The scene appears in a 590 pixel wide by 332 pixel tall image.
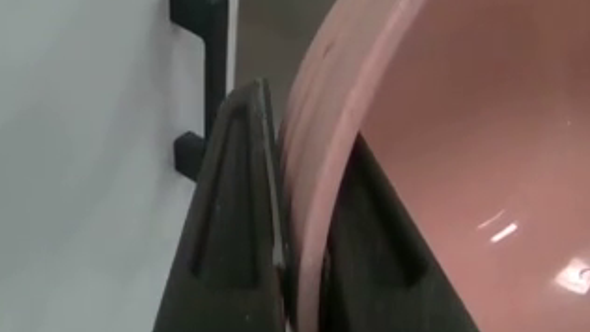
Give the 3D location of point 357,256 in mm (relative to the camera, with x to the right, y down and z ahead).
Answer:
(8, 12, 82)

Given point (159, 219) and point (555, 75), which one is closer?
point (555, 75)

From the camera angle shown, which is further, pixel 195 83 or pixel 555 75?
pixel 195 83

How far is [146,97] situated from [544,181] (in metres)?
0.152

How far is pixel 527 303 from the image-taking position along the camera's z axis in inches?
6.21

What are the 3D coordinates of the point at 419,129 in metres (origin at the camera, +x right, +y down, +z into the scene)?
(0.027, -0.008, 0.142)

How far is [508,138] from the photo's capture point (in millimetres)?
154

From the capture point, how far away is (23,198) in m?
0.211

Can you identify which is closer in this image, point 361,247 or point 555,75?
point 361,247

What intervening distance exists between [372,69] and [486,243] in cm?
9.3

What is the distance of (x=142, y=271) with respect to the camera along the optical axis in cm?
31.2

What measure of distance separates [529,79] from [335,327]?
0.314ft

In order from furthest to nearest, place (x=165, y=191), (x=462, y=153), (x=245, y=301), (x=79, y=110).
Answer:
(x=165, y=191)
(x=79, y=110)
(x=462, y=153)
(x=245, y=301)

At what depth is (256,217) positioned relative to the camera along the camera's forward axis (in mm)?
84

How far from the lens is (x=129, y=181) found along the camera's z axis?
26.3cm

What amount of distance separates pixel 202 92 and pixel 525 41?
0.162 m

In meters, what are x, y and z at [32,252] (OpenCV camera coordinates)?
(-0.102, 0.034, 0.230)

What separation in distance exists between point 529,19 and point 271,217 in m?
0.087

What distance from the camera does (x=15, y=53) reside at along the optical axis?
0.177 m

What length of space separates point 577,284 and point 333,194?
105mm

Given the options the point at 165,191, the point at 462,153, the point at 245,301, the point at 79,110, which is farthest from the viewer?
the point at 165,191

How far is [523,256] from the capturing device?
15.9cm

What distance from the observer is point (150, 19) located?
223mm
